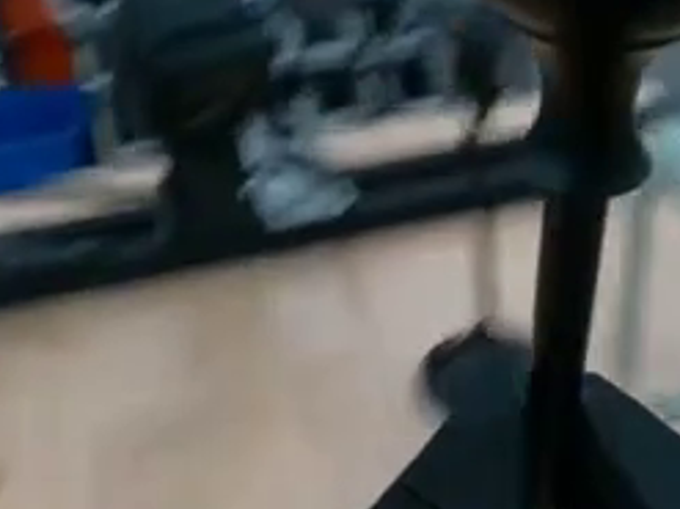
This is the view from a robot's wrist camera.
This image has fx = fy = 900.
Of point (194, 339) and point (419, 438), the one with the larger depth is point (194, 339).
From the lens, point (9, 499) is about 38.9 cm away.
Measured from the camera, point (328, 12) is 217.9 cm away.
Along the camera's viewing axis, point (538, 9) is 7.1 cm out.
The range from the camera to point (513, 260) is 51.3 cm.
